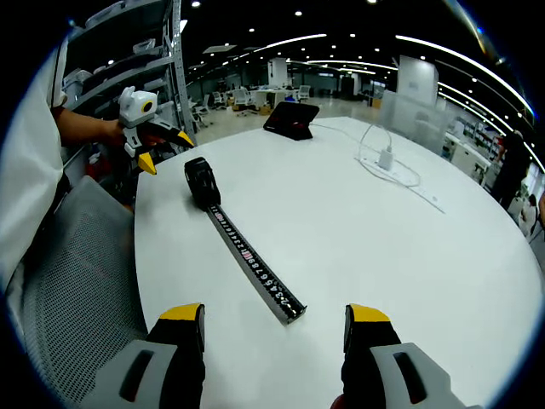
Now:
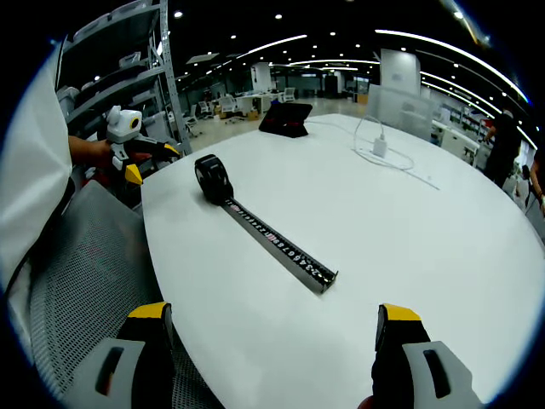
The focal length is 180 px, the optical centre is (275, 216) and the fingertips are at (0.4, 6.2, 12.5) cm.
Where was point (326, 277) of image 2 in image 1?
[295, 309]
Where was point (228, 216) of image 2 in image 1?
[211, 225]
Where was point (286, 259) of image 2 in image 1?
[257, 282]
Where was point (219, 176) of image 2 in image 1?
[204, 183]
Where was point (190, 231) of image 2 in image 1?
[173, 237]
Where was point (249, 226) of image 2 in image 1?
[228, 239]
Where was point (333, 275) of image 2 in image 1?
[302, 308]
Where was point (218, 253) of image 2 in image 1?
[195, 264]
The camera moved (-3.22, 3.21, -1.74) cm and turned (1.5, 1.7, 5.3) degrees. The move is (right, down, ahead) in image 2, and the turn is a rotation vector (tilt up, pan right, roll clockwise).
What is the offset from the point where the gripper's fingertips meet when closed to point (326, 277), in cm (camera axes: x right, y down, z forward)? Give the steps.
In image 1: (295, 309)
Lens distortion: too large to triangulate
Estimated depth ≈ 18.5 cm
Right of the camera ≈ 5.7 cm
Down from the camera ≈ 6.7 cm
Offset = (right, down, depth) - fingertips = (5.7, 6.7, 18.5) - (0.4, 6.2, 12.5) = (5.3, 0.5, 6.0) cm
Between the fingers? no
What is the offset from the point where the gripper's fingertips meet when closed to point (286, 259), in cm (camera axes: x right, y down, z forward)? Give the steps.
In image 1: (257, 282)
Lens distortion: too large to triangulate
Estimated depth ≈ 21.7 cm
Right of the camera = (x - centre x) × depth / focal length = (286 - 275) × 21.7 / 180 = 1.3 cm
Down from the camera = (y - centre y) × depth / focal length = (259 - 216) × 21.7 / 180 = 5.2 cm
Offset = (right, down, depth) - fingertips = (1.3, 5.2, 21.7) - (0.4, 6.2, 12.5) = (0.9, -1.0, 9.2) cm
Between the fingers? no
